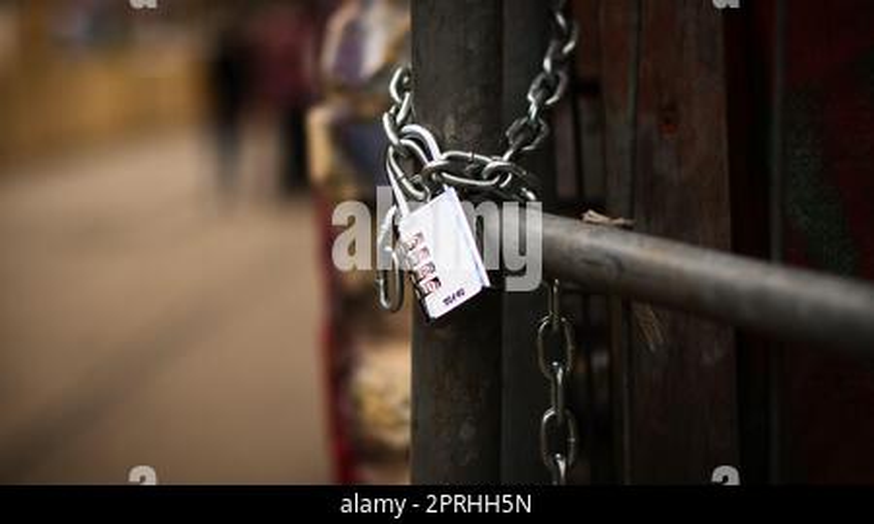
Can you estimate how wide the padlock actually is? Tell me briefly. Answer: About 1.6 inches across.
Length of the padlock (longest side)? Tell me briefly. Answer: Best guess, 3.1 inches.
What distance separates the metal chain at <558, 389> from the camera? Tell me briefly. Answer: 33.0 inches from the camera.
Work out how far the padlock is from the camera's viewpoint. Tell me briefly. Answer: Maybe 32.5 inches.
